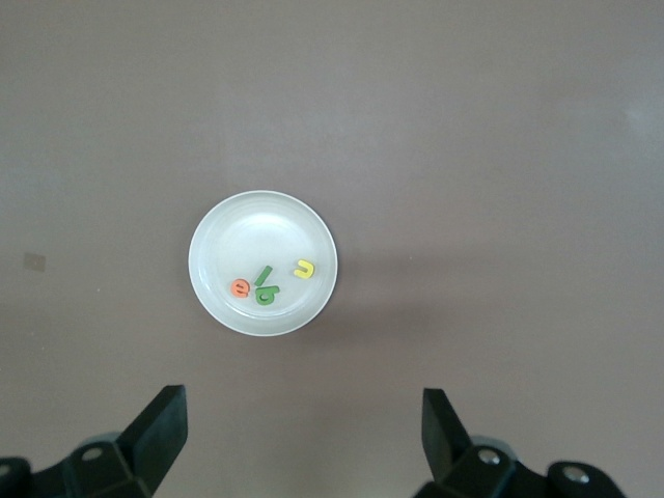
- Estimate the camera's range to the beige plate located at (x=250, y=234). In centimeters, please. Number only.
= 55.2
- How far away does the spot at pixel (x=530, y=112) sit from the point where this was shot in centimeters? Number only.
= 53.3
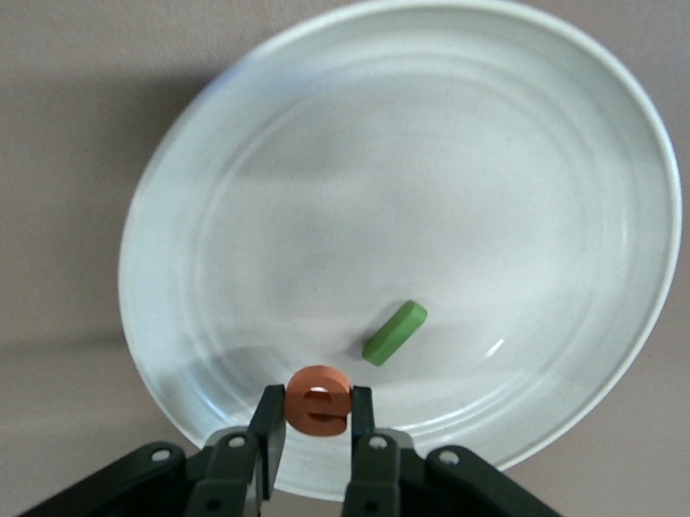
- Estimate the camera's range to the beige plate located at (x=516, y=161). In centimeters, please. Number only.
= 15.1
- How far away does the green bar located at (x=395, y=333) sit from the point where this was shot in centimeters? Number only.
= 17.2
